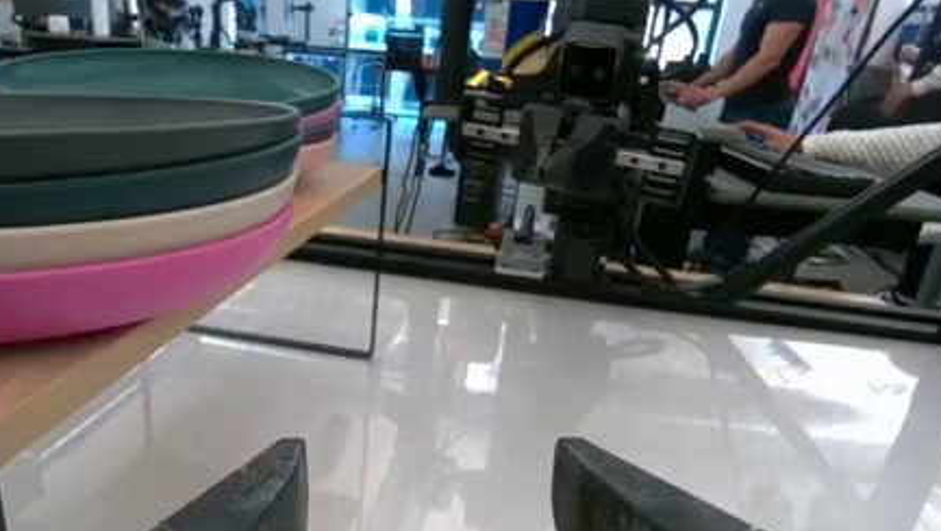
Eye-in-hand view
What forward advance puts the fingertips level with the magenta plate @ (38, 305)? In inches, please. Approximately 3.0in
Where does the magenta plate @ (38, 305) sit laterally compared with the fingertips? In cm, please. Left 9.5cm
